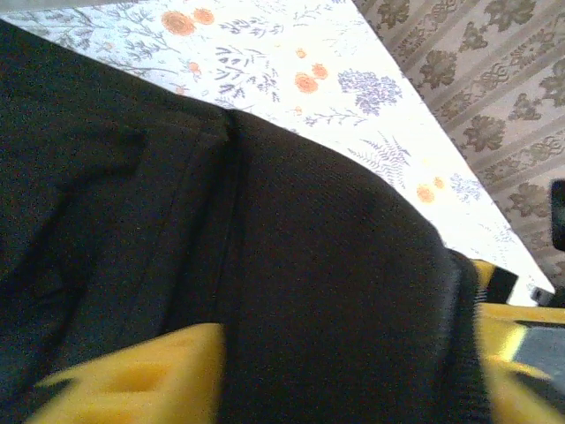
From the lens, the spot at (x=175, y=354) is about 7.4 cm away.
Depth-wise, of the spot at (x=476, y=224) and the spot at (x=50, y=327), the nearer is the spot at (x=50, y=327).
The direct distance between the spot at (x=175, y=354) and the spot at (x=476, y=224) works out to 56.1 cm.
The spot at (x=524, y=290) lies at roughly 52.6 cm from the camera.
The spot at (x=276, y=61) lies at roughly 47.8 cm from the camera.
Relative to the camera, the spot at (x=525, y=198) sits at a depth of 58.8 cm.
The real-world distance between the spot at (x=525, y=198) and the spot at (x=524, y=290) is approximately 16.4 cm.
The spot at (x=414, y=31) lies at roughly 61.4 cm from the camera.
